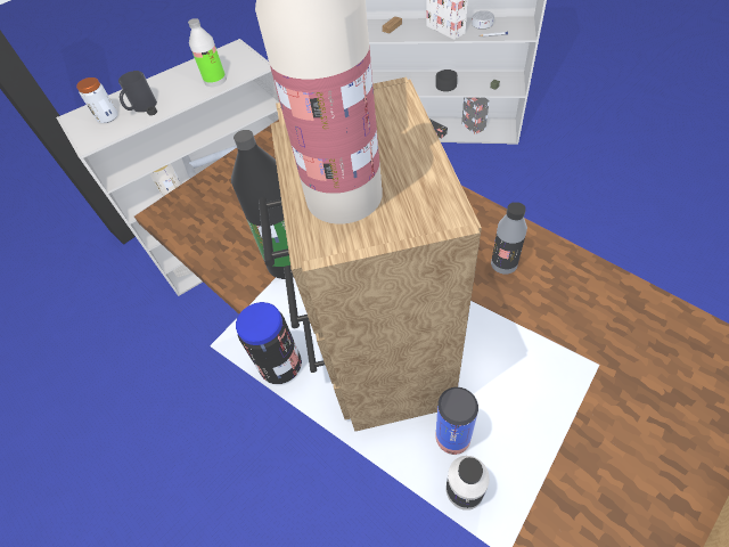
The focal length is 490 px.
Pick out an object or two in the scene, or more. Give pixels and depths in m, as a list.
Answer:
- bottle (509, 239): 0.841 m
- jar (269, 342): 0.721 m
- can (456, 419): 0.628 m

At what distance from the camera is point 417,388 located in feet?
2.23

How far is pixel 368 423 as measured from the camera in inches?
29.52

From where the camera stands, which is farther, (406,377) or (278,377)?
(278,377)

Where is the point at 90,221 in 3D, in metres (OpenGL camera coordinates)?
(-1.229, 0.233, -2.179)

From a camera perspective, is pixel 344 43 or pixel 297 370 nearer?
pixel 344 43

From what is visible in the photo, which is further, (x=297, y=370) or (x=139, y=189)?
(x=139, y=189)

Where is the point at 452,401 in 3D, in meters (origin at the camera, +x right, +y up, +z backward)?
(0.117, -0.170, -0.643)

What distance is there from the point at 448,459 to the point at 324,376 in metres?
0.24

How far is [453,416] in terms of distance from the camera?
2.070ft

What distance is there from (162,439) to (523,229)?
1307mm

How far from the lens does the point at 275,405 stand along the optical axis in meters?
1.58

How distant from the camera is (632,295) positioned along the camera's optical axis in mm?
866

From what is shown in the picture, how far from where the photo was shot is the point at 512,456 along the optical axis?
2.370 feet

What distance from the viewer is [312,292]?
45.6 cm

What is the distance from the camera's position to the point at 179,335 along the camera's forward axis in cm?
177.2

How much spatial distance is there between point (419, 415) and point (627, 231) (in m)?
1.48

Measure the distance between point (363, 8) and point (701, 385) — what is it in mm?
766
